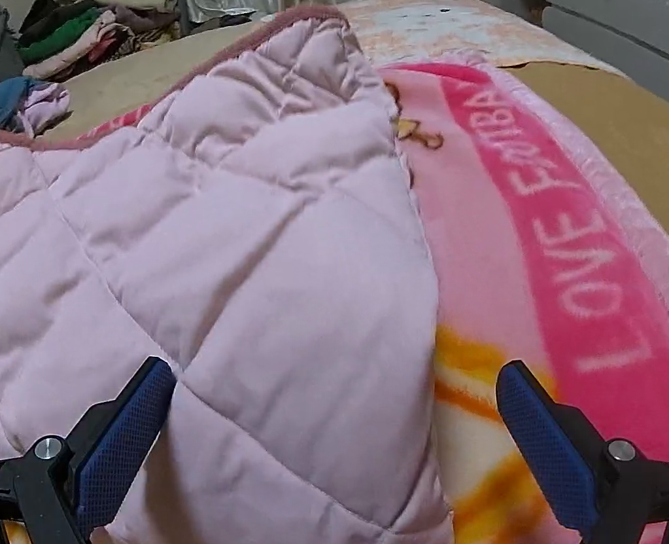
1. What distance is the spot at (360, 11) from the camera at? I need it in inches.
41.1
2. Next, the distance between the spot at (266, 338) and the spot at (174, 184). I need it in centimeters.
8.9
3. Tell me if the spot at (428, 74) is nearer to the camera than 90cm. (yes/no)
Yes.
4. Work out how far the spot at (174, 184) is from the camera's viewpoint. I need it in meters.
0.162
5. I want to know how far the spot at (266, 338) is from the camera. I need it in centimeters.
11.5
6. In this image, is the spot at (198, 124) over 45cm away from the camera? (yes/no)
No.
